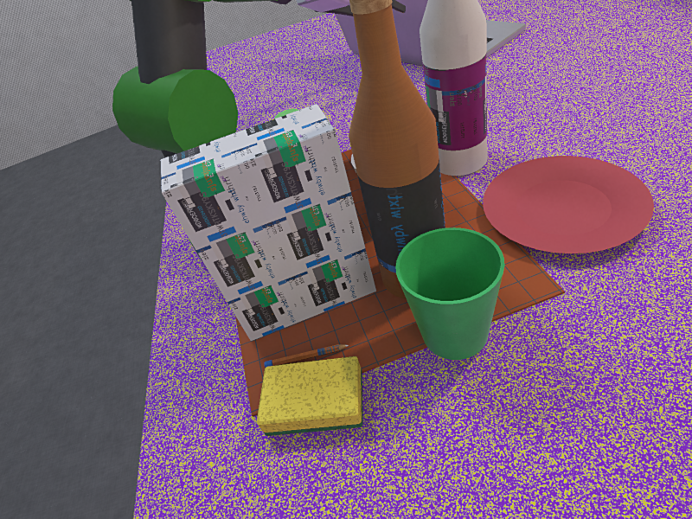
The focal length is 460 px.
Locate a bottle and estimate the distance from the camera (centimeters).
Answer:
(392, 143), 37.4 centimeters

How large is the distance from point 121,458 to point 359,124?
60.51 inches

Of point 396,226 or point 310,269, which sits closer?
point 396,226

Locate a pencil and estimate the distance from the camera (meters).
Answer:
(304, 355), 0.473 meters

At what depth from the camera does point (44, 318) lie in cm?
208.9

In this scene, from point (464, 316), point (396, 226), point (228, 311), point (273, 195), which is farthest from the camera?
point (228, 311)

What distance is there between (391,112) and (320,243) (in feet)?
0.48

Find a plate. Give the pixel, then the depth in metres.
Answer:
(568, 204), 0.550 metres

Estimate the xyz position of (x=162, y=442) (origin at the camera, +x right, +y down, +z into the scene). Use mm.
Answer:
(-177, 176, 448)

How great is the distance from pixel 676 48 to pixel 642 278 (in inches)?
21.03

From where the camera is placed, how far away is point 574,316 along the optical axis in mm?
449

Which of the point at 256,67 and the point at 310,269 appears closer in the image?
the point at 310,269

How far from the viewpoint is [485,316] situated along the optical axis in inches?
15.47

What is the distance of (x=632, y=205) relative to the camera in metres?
0.52

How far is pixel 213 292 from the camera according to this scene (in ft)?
1.92

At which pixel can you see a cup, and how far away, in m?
(451, 278), 0.455 m

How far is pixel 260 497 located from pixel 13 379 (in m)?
1.96

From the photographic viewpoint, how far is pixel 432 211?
0.43 m

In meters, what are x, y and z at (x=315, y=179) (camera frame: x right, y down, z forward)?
(-0.027, -0.070, 0.408)

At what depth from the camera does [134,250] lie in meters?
2.32

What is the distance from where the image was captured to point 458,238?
0.42 metres
